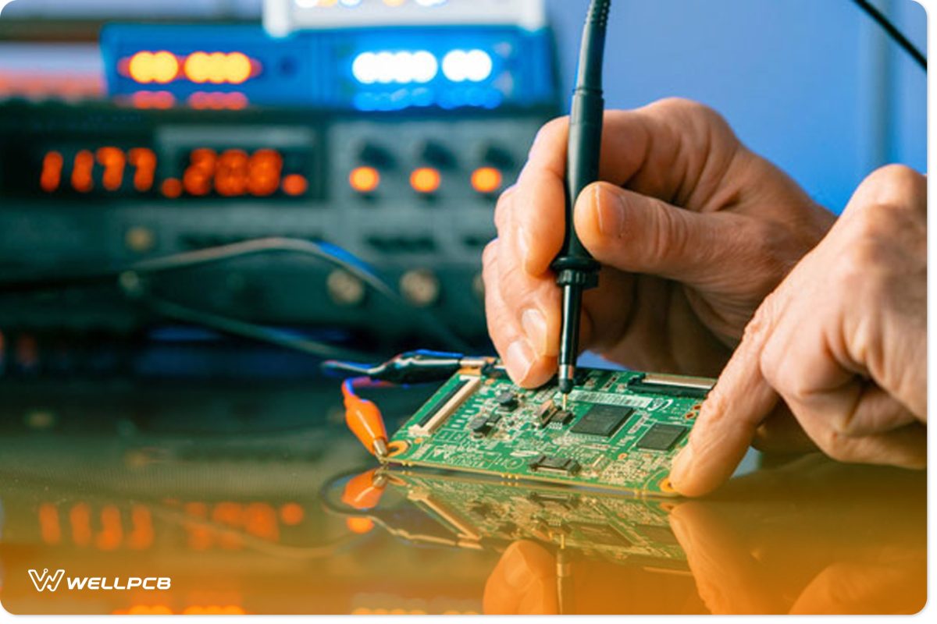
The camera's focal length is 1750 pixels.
> The length of the small surface-mount component at [671, 384] is what? Use a full sentence.
Judging from the image, the small surface-mount component at [671, 384] is about 2.9 cm long.
> What's the as-the-crow-flies distance from the digital display with orange digits at [172, 173] to the small surface-mount component at [671, 384]? Use a full sentence.
Measured in 3D, the distance from the digital display with orange digits at [172, 173] to the small surface-mount component at [671, 384] is 38.7 cm.
> What length does the blue led display at [329, 65] have? Use a full sentence.
In real life, the blue led display at [329, 65] is about 24.1 cm long.
> real length of the digital display with orange digits at [172, 173]? Use a full sentence.
The estimated length of the digital display with orange digits at [172, 173] is 14.3 cm.
> How far does the camera sit from the blue led display at [329, 65]? Use a full sentence.
Seen from the camera, the blue led display at [329, 65] lies at a depth of 95.0 cm.
